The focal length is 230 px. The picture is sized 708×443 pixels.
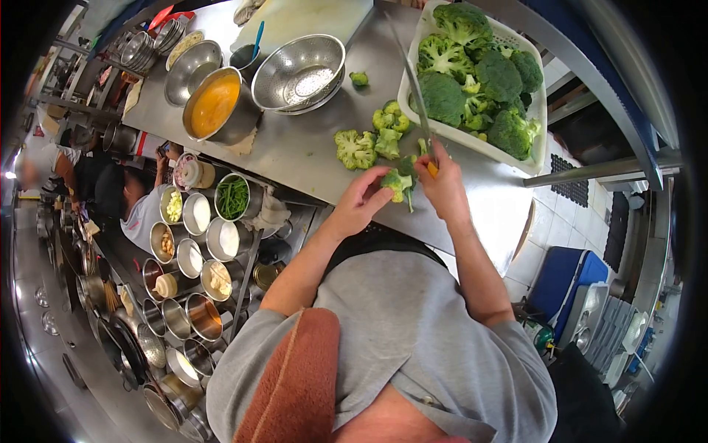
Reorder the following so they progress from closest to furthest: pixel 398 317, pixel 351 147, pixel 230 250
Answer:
pixel 398 317, pixel 351 147, pixel 230 250

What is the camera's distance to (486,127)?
38.2 centimetres

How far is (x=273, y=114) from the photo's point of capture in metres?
0.525

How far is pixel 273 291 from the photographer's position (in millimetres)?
383

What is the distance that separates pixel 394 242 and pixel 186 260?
627 millimetres

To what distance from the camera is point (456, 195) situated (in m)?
0.317

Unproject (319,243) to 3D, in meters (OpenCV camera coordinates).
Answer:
(-0.039, 0.032, 0.365)

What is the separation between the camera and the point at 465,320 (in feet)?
0.759

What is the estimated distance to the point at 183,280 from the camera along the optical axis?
22.13 inches

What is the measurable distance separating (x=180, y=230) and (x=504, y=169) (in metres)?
0.998

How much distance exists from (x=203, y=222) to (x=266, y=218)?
0.665 ft

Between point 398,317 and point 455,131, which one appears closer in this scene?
point 398,317

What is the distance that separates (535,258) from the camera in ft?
3.794

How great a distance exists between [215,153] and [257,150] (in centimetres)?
14.0

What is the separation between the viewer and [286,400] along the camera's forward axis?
12.7 centimetres

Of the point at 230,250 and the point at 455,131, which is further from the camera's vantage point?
the point at 230,250

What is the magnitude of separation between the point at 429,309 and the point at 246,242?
20.38 inches

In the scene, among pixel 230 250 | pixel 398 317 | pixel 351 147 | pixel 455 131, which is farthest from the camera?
pixel 230 250

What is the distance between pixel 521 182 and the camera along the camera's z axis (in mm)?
449

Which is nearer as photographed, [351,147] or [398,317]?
[398,317]

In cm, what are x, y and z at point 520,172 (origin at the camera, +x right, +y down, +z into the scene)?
(46.6, -13.4, 45.1)

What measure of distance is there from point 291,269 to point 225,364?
203 millimetres

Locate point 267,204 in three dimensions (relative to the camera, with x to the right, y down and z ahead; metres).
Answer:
(-0.199, -0.049, 0.566)
